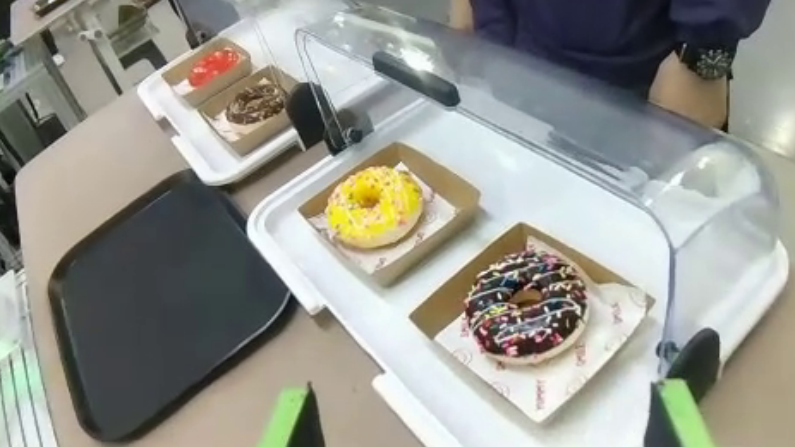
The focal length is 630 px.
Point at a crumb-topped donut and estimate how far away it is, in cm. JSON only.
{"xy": [261, 102], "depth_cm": 77.9}
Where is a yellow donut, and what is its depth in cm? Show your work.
Position in the image: (376, 205)
Endpoints: (331, 230), (417, 187)
Span in pixels = sqrt((417 - 331)**2 + (230 - 187)**2) = 96 px
True span ~ 8.8 cm
Depth = focal length * true span / span in pixels = 630 * 8.8 / 96 = 57.8 cm
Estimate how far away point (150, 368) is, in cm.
55.4
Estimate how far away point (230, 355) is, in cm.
53.5
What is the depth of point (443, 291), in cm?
49.4
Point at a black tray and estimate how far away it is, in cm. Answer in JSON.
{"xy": [167, 294], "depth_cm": 62.2}
